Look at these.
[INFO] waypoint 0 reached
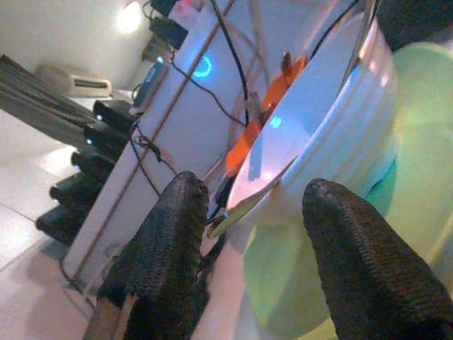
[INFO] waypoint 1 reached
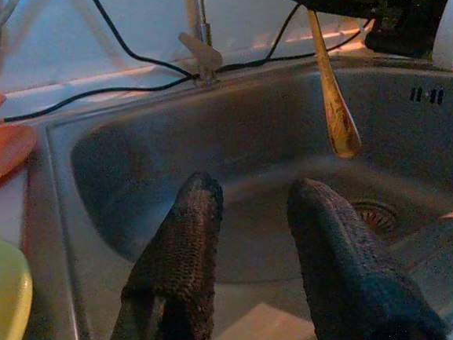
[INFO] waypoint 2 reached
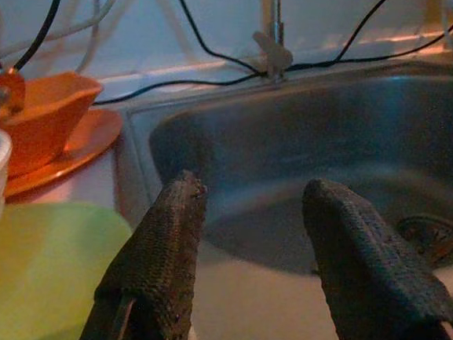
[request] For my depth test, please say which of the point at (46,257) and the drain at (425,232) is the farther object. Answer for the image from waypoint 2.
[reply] The drain at (425,232).
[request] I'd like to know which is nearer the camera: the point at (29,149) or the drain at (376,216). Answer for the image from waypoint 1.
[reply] The point at (29,149).
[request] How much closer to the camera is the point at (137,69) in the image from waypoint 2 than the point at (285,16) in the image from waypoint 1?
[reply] 0.097 m.
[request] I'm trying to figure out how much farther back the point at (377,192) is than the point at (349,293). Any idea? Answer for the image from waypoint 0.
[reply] 0.122 m.
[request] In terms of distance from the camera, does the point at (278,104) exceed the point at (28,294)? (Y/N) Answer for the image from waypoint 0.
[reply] N.
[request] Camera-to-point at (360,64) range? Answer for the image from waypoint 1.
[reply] 0.521 m.
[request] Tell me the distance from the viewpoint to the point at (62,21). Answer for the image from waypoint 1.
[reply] 0.428 m.
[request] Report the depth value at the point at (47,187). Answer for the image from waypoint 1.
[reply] 0.246 m.
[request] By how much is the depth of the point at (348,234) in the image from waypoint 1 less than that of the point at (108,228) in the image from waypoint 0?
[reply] 0.625 m.
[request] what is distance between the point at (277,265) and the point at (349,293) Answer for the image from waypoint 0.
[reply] 0.184 m.
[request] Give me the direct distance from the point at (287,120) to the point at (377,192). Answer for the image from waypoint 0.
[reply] 0.125 m.
